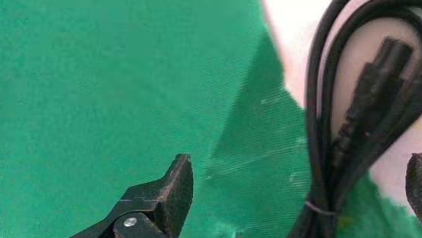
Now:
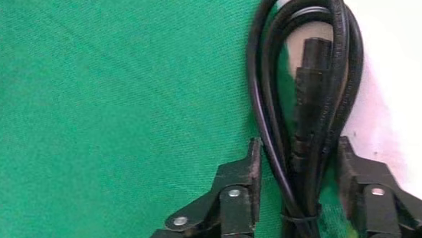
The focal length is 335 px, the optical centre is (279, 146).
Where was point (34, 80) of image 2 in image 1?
[34, 78]
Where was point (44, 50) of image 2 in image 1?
[41, 48]
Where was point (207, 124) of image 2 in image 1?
[194, 112]
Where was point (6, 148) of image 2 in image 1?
[11, 144]
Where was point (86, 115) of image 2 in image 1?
[83, 109]
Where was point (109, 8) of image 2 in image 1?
[98, 6]
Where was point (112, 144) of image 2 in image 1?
[109, 136]
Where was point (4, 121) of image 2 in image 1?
[8, 119]
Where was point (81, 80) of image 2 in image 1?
[77, 76]
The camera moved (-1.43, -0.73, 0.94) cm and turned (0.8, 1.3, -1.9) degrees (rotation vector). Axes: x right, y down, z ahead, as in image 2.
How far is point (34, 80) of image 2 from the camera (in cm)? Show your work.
Match in image 1: (34, 78)
Lens distortion: small
With the camera's turn undone = (34, 78) rotated by (-0.8, -1.3, 1.9) degrees = (25, 73)
Parallax in x = 25 - 34 = -9 px, too small to triangulate
Depth ≈ 24.8 cm
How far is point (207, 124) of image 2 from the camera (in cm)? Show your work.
Match in image 1: (194, 112)
Lens distortion: small
With the camera's turn undone = (194, 112) rotated by (-0.8, -1.3, 1.9) degrees = (187, 114)
Parallax in x = 187 - 207 = -20 px
Pixels from centre = 187 - 279 = -92 px
Depth = (focal length · move right - pixels from centre · move ahead) / parallax = (335 · (-1.43) - (-92) · 0.94) / (-20) = (-479.05 - (-86.48)) / (-20) = -392.57 / (-20) = 19.6 cm
